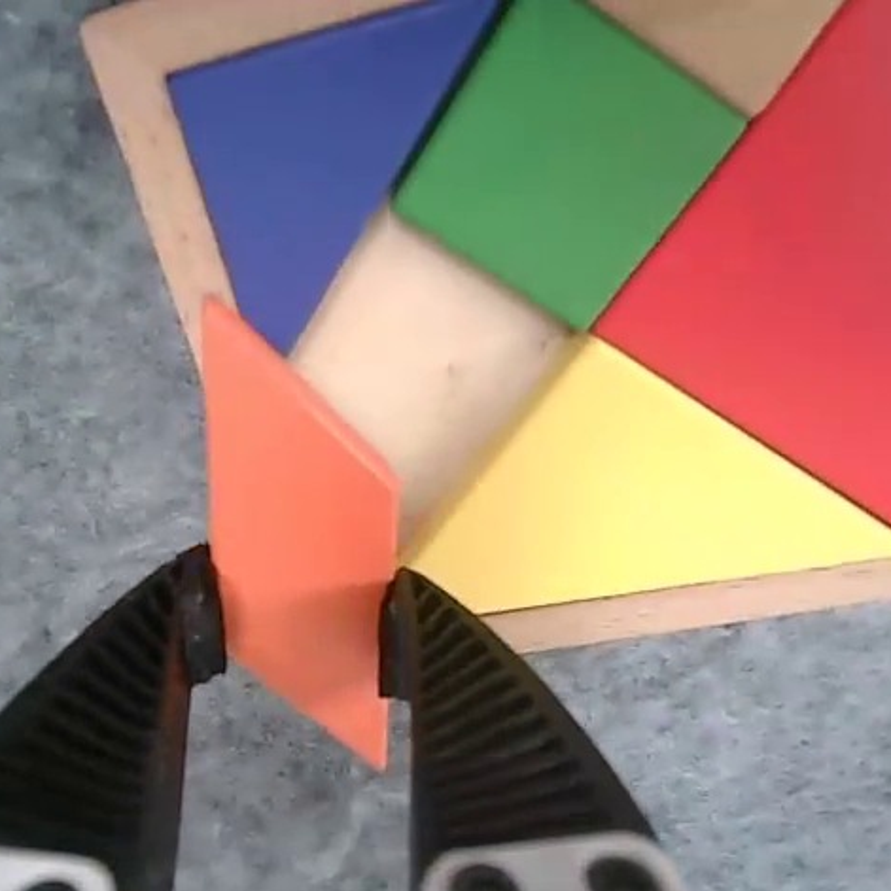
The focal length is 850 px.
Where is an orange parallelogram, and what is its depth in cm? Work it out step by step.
Position in the image: (296, 549)
Edges: (208, 535), (397, 527)
Span in pixels = √((397 - 208)² + (535 - 527)²) = 189 px
Physical span ≈ 2.9 cm
Depth = focal length × physical span / span in pixels = 850 × 2.9 / 189 = 13.0 cm
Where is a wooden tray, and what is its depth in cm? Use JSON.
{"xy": [169, 192], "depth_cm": 13.6}
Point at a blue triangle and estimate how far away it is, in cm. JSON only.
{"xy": [309, 152], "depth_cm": 13.2}
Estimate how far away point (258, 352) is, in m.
0.12
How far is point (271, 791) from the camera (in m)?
0.20
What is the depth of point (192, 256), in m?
0.14
